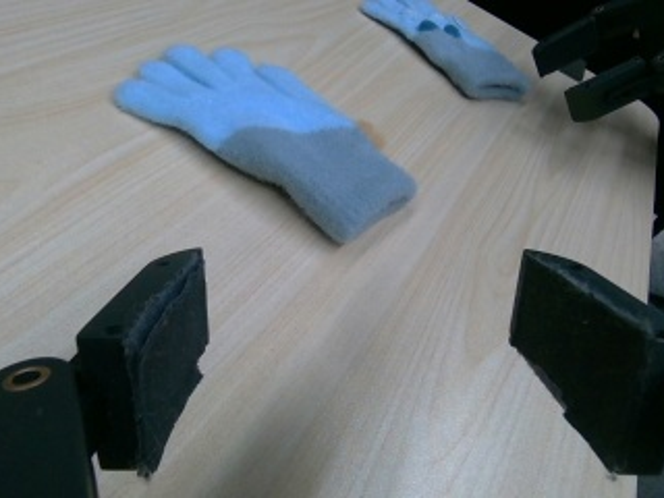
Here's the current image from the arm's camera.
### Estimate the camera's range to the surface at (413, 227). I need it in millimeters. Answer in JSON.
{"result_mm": 205}

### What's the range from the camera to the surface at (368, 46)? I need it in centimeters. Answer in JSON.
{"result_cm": 29.8}

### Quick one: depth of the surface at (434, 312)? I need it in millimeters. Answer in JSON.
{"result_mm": 178}

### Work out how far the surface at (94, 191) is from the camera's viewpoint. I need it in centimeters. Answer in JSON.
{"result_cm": 16.2}

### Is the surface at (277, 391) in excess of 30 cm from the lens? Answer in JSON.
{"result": false}

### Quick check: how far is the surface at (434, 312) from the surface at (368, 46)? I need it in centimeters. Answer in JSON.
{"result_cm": 20.0}

